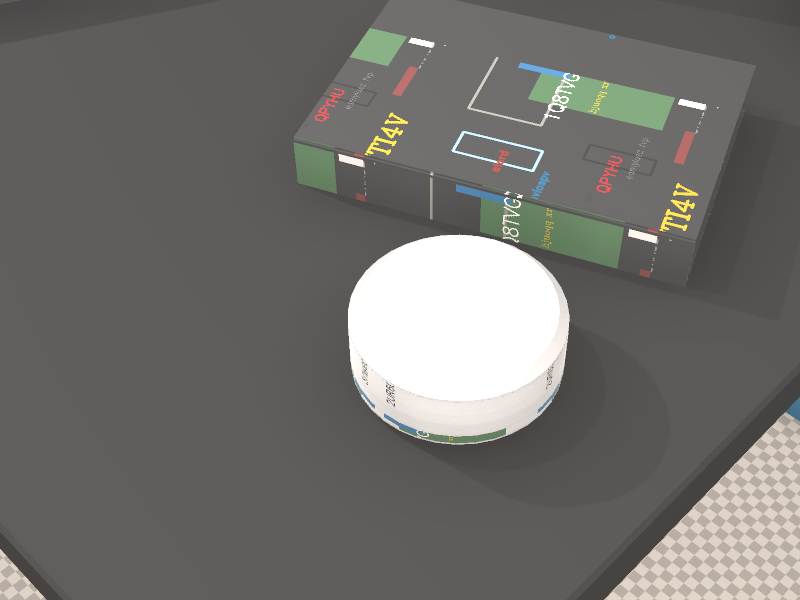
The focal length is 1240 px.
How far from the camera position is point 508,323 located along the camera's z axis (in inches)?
18.43

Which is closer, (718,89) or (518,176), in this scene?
(518,176)

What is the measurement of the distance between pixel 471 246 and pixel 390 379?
0.236 ft

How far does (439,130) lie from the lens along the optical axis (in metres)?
0.555

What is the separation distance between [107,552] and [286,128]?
0.238 metres

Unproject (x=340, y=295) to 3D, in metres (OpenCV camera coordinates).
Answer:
(-0.025, -0.002, 0.527)

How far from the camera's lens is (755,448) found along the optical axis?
55.10 inches

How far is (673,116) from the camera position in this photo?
559 mm

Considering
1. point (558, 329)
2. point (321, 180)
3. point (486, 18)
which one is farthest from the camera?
point (486, 18)

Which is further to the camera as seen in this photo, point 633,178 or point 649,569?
point 649,569

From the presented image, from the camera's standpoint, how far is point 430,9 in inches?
24.29

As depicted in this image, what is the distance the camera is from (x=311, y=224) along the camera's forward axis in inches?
21.88

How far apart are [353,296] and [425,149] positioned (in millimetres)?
96

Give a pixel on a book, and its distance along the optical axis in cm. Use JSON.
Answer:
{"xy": [530, 133], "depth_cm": 55.3}

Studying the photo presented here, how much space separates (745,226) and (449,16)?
0.179m

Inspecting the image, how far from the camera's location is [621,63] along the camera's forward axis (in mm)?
585

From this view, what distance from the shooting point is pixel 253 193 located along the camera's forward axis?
570 mm

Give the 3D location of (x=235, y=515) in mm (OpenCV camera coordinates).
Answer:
(-60, 79, 455)
